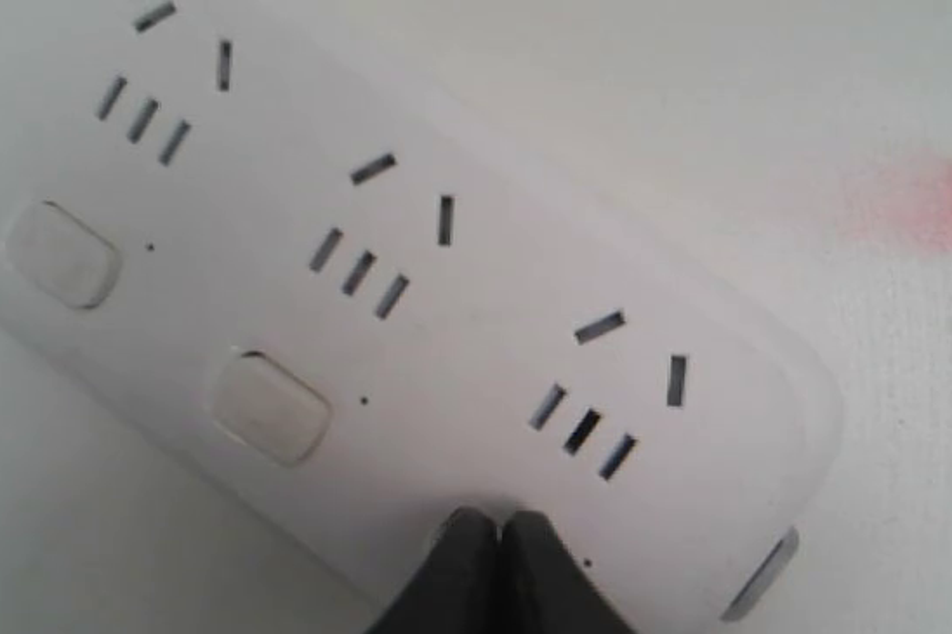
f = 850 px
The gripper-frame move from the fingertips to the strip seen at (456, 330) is 0.6 cm left, 3.6 cm up and 2.2 cm forward.
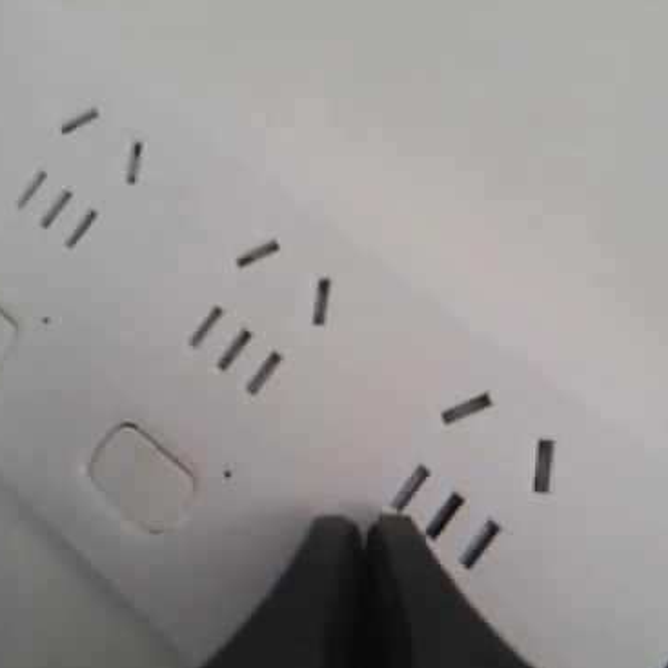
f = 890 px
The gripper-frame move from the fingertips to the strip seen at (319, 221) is 0.6 cm left, 4.9 cm up and 3.8 cm forward.
